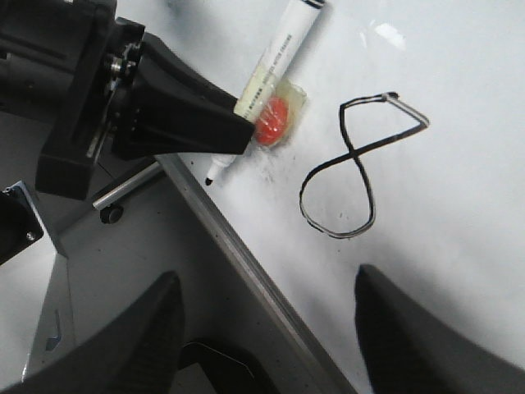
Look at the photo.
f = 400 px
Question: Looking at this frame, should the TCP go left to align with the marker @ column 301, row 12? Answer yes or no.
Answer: No

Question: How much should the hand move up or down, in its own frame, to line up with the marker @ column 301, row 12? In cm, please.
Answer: The TCP, moving up or down in the end effector's frame to center on the marker @ column 301, row 12, needs to go 8.3cm up.

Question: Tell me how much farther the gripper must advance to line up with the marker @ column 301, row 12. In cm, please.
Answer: The approach-axis offset between the TCP and the marker @ column 301, row 12 is 13.0cm.

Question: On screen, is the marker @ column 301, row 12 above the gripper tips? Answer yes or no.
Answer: Yes.

